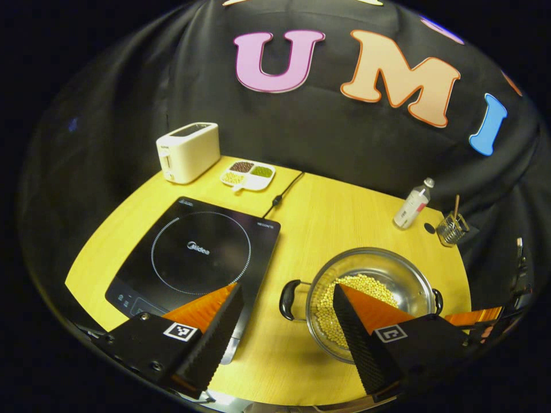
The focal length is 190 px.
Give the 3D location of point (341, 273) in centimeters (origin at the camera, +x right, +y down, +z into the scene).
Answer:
(12.7, 15.1, 32.2)

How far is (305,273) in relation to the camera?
0.342 metres

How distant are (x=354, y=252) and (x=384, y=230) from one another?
223 millimetres

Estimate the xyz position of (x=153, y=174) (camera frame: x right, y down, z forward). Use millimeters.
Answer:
(-551, -164, 685)

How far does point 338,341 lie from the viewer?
0.217m

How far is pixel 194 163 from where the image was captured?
0.517 m

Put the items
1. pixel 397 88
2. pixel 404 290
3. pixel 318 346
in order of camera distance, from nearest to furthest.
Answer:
1. pixel 318 346
2. pixel 404 290
3. pixel 397 88

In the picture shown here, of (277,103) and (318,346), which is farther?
(277,103)

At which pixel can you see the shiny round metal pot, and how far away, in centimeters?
(399,281), 29.4 centimeters

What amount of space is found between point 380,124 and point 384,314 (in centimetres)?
56.5

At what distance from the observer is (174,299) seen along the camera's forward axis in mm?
227

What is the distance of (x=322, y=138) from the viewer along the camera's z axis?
0.548 m

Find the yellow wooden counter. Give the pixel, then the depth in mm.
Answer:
(323, 212), 494 mm

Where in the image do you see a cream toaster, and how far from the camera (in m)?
(189, 151), 0.467 m

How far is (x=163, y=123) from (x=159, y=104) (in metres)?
0.107

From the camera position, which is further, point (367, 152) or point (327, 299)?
point (367, 152)

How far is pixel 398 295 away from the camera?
28.2cm

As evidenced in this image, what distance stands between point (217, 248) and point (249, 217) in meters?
0.105

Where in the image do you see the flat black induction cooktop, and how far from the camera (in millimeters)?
[197, 255], 299 millimeters

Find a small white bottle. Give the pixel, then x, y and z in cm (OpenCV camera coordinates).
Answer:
(413, 205), at (38.4, -0.5, 40.9)

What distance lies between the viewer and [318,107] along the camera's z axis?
0.475 meters

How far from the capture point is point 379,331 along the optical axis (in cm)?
6.1

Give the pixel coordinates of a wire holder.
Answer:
(453, 228)
